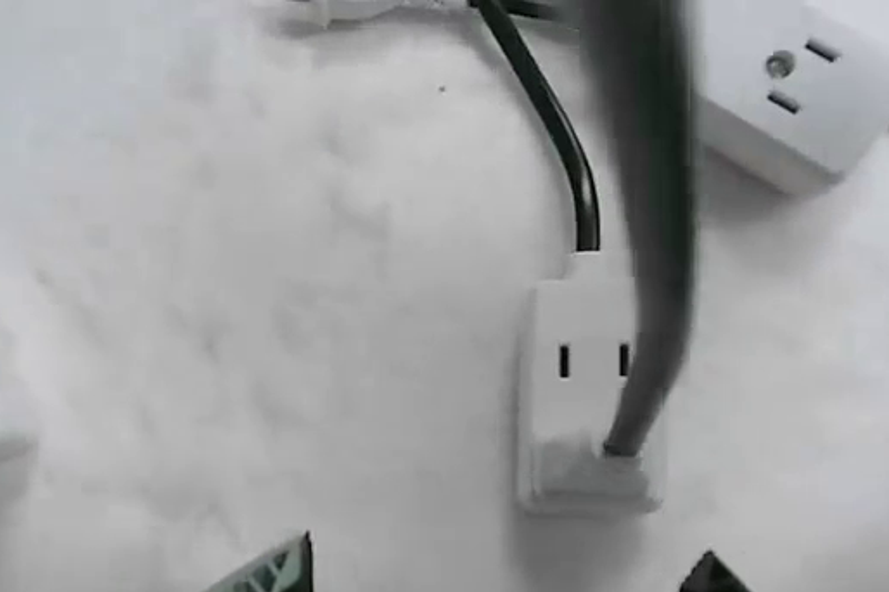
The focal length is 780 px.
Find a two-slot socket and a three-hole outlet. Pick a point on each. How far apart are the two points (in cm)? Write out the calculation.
Two-slot socket: at (587, 407), depth: about 16.0 cm
Three-hole outlet: at (798, 89), depth: about 15.9 cm
Difference across the image: about 7.7 cm
Depth difference = 16.0 - 15.9 = 0.1 cm
Total distance = sqrt(difference across the image^2 + depth difference^2) = sqrt(7.7^2 + 0.1^2) = 7.7 cm
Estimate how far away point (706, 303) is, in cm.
16.7
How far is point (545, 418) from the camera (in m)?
0.16
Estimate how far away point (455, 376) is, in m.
0.17
